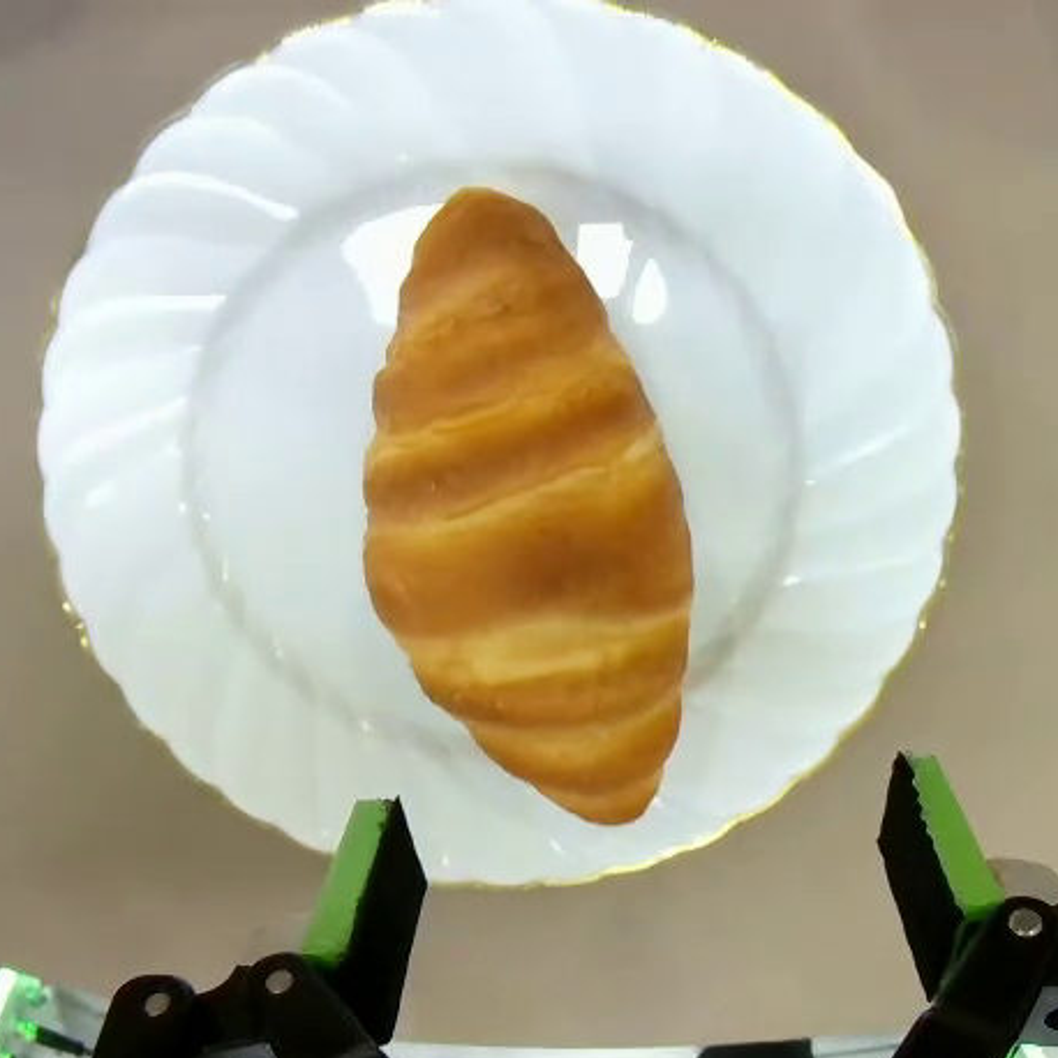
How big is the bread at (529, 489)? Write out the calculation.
Physical size ≈ 12.7 cm
Opposite edges: (529, 204), (529, 784)
Size in the image = 784 - 204 = 580 px
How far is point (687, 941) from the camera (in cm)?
26.6
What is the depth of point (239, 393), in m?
0.179
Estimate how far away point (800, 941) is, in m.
0.271
